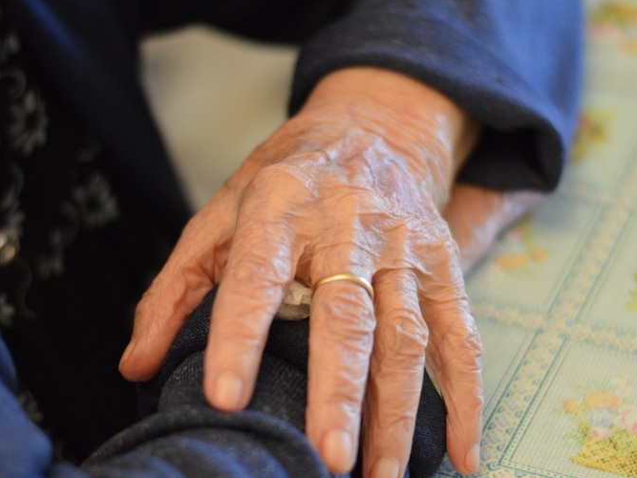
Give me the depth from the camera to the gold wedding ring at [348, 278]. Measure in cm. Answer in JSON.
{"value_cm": 54.9}

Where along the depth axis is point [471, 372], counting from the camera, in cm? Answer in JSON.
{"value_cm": 56.2}

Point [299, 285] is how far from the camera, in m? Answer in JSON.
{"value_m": 0.563}

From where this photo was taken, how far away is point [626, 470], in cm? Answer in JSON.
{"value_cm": 54.5}

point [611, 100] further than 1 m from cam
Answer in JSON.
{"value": false}

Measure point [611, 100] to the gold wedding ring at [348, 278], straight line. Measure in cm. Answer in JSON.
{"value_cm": 24.1}

